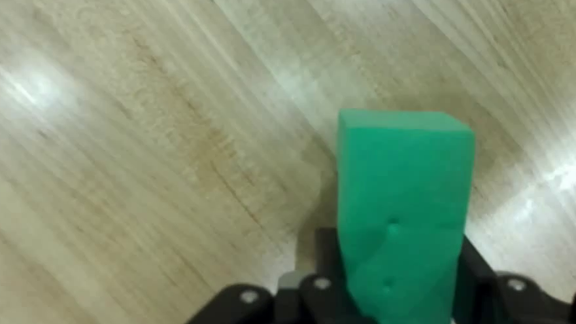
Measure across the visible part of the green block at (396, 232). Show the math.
Physical size ≈ 3.7 cm
Opposite edges: (338, 231), (462, 235)
Apparent size = √((462 − 338)² + (235 − 231)²) = 124 px
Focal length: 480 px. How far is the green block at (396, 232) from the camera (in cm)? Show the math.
Depth = focal length × physical size / apparent size = 480 × 3.7 / 124 = 14.3 cm
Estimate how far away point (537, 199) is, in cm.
18.8
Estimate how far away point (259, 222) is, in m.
0.198
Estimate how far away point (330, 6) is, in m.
0.170
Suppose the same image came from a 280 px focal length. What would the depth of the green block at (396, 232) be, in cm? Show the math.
Depth = focal length × physical size / apparent size = 280 × 3.7 / 124 = 8.4 cm
